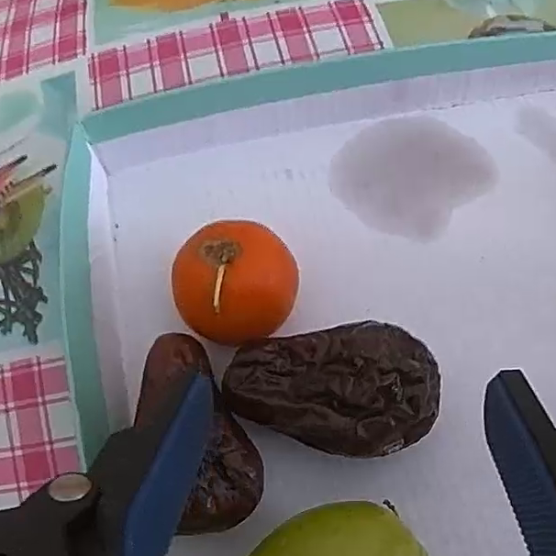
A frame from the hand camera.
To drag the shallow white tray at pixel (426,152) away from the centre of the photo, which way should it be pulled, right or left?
right
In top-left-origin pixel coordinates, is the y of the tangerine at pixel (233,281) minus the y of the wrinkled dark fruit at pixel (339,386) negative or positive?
negative
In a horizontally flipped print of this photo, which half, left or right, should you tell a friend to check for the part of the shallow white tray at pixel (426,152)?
left
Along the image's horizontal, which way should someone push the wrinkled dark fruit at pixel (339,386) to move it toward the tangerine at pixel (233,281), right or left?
left
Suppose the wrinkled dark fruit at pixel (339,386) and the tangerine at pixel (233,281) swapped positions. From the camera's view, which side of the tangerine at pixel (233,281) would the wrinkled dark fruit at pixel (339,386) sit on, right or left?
left
